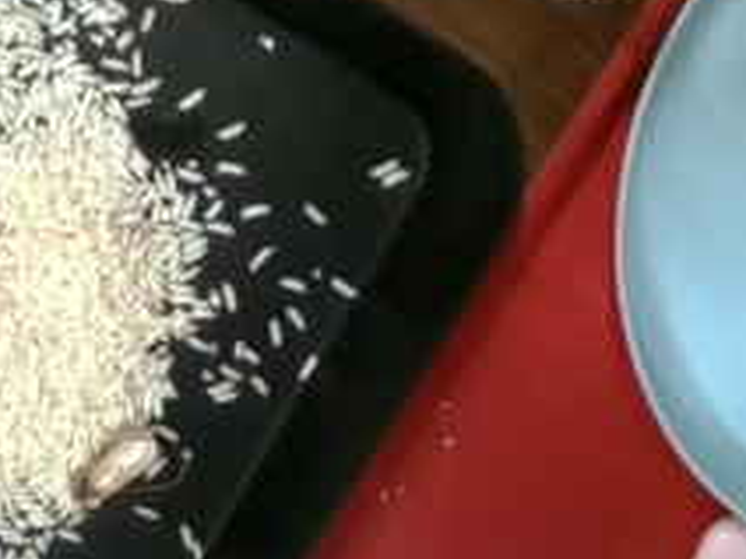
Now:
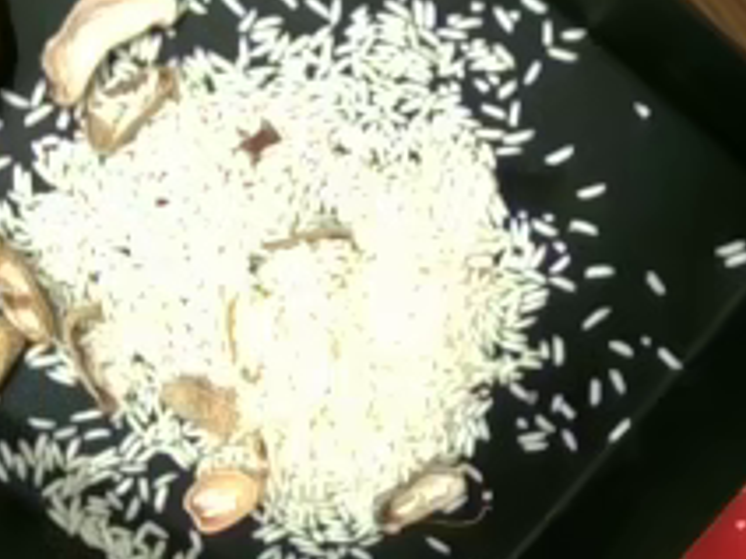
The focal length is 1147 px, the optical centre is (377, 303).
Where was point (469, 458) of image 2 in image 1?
[160, 420]
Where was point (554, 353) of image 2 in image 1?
[225, 300]
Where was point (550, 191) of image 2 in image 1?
[189, 137]
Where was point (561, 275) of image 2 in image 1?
[217, 221]
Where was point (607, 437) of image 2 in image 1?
[296, 377]
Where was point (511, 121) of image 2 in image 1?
[135, 71]
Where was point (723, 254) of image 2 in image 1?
[378, 175]
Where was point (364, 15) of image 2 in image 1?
out of view
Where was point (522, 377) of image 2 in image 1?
[198, 329]
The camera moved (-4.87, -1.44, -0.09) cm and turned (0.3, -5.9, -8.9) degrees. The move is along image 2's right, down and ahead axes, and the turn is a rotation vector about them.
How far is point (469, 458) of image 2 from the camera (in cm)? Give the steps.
In image 1: (160, 420)
Lens distortion: small
Without the rotation = (160, 420) rotated by (-0.3, 5.9, 8.9) degrees = (264, 399)
Parallax in x = 264 − 469 = -205 px
Pixels from centre = 264 − 377 = -113 px
Depth = (focal length × move right − pixels from centre × move ahead) ÷ parallax = (1147 × (-4.87) − (-113) × (-0.09)) ÷ (-205) = (-5585.89 − 10.17) ÷ (-205) = -5596.06 ÷ (-205) = 27.3 cm
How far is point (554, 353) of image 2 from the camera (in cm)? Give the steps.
In image 1: (225, 300)
Lens distortion: small
Without the rotation = (225, 300) rotated by (-0.3, 5.9, 8.9) degrees = (345, 292)
Parallax in x = 345 − 554 = -209 px
Pixels from centre = 345 − 377 = -32 px
Depth = (focal length × move right − pixels from centre × move ahead) ÷ parallax = (1147 × (-4.87) − (-32) × (-0.09)) ÷ (-209) = (-5585.89 − 2.88) ÷ (-209) = -5588.77 ÷ (-209) = 26.7 cm
